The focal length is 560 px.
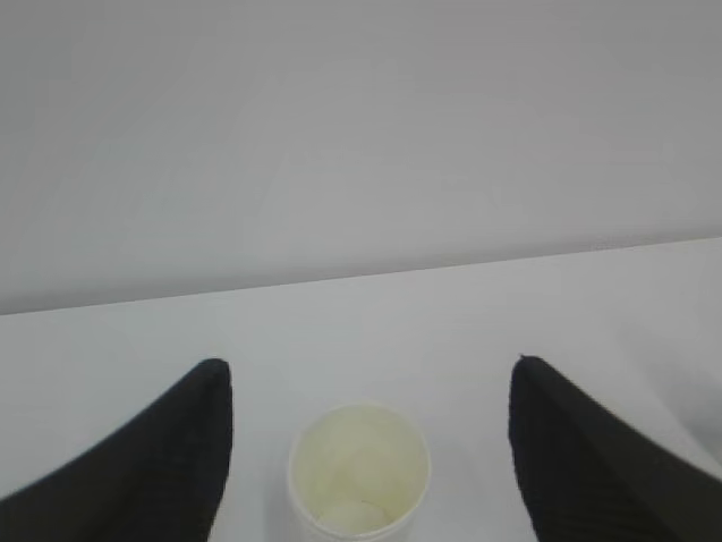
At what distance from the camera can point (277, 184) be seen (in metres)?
0.454

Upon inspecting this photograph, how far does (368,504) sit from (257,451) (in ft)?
0.274

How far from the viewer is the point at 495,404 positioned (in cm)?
41.9

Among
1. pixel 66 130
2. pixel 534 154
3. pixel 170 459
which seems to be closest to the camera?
pixel 170 459

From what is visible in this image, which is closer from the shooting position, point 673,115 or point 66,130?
point 66,130

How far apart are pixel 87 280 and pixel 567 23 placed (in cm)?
43.7

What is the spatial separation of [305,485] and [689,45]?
0.443 meters

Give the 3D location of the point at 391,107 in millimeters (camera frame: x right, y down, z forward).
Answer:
(23, -126, 424)

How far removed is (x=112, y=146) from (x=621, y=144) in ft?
1.410

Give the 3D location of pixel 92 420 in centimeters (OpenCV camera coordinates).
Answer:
(-18.6, 10.3, 39.4)

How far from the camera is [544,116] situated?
1.519 ft

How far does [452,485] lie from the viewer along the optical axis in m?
0.365

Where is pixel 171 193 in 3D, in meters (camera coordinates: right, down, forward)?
(-0.149, -0.061, 0.439)

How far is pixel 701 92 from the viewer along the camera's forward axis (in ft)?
1.593

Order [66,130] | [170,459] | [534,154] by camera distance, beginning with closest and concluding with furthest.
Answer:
[170,459]
[66,130]
[534,154]

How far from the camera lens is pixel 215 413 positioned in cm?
10.3

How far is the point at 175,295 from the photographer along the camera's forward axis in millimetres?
526

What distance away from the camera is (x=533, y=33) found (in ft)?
1.333

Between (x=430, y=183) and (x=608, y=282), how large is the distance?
20.7 centimetres

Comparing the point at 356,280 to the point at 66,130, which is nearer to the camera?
the point at 66,130

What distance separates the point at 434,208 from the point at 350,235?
0.082 m

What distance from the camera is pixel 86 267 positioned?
47.2cm
